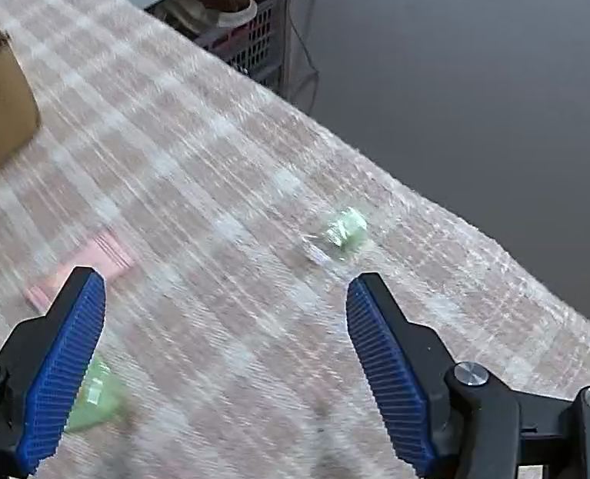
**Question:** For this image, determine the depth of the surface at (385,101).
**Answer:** The depth is 77.3 cm.

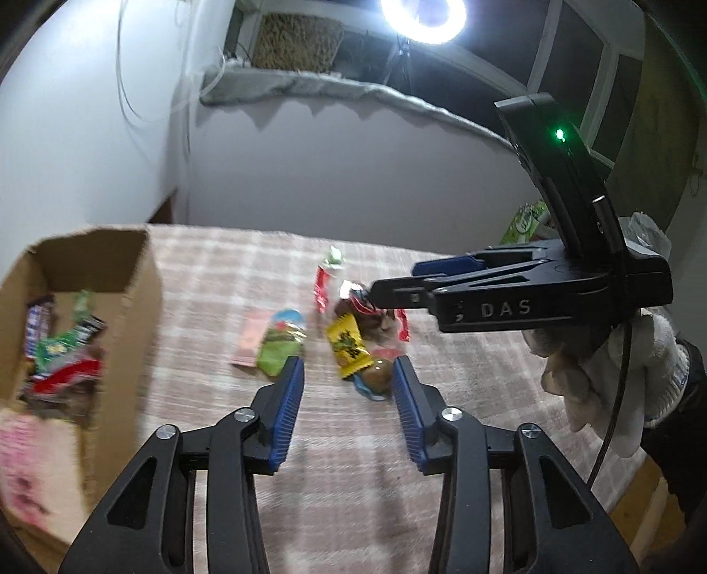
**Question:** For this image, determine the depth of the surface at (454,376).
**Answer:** The depth is 22.0 cm.

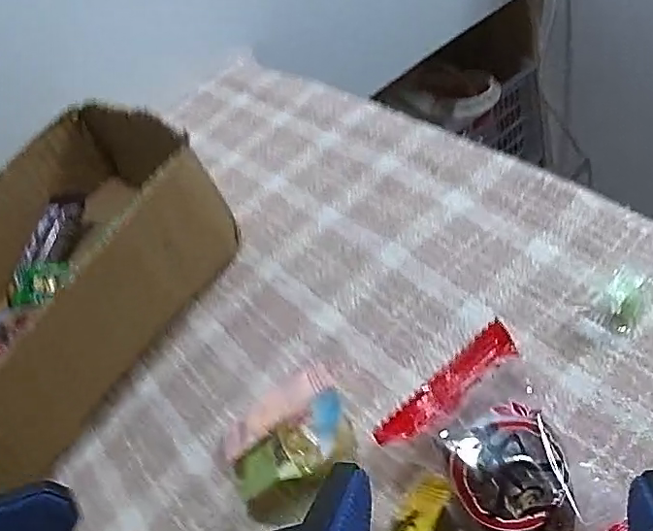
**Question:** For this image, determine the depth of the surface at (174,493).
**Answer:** The depth is 21.9 cm.

